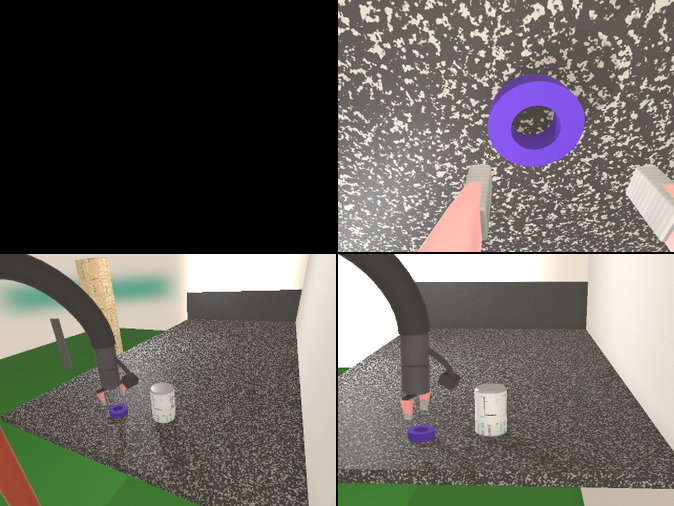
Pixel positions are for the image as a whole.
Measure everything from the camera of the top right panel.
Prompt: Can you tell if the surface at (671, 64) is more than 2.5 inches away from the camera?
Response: yes

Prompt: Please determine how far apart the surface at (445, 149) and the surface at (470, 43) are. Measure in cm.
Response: 8 centimetres

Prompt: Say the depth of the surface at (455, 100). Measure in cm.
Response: 13 centimetres

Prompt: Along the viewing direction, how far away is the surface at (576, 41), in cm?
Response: 11 centimetres

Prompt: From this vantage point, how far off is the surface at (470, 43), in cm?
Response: 11 centimetres

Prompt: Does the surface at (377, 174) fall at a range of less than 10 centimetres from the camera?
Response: no

